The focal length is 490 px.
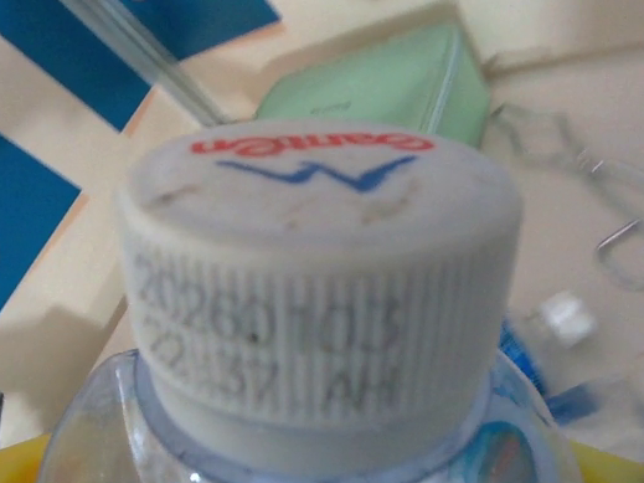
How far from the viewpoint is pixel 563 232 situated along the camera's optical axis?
1.234 feet

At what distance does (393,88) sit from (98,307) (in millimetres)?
552

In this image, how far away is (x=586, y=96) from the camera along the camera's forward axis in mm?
434

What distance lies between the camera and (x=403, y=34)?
0.496 m

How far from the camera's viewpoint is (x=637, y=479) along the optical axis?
2.60 inches

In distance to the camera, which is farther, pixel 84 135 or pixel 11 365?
pixel 84 135

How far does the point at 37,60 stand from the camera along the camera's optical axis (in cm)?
65.2

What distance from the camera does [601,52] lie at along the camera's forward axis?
46.9 centimetres

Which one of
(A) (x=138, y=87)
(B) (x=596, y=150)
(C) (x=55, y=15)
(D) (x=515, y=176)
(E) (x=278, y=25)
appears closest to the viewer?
(B) (x=596, y=150)

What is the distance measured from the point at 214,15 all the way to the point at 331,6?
0.594 feet

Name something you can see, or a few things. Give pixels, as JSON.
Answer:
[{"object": "white-capped bottle", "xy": [314, 278]}]

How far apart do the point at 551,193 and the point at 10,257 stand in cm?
65.6

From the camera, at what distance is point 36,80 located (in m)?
0.652

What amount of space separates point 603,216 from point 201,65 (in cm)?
60.6

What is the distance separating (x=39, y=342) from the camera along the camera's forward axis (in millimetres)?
671

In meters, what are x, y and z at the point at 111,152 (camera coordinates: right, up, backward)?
(-0.324, 0.137, -0.734)

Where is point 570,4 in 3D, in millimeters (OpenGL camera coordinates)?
(221, 212, -448)

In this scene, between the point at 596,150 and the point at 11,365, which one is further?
the point at 11,365
